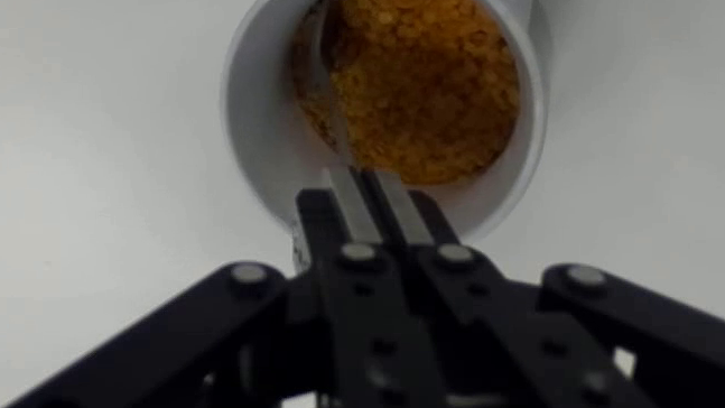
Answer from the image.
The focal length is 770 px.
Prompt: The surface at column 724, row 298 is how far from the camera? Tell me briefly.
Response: The depth is 31.2 centimetres.

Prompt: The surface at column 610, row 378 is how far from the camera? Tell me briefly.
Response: The depth is 10.0 centimetres.

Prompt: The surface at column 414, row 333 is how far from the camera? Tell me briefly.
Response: The depth is 10.5 centimetres.

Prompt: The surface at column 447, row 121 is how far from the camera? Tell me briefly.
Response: The depth is 27.1 centimetres.

